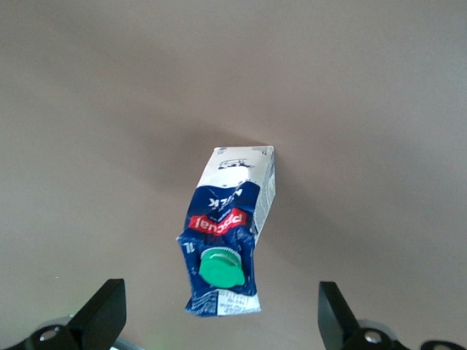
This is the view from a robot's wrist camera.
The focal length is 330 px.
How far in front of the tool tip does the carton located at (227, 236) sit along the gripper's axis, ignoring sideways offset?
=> about 8.8 centimetres
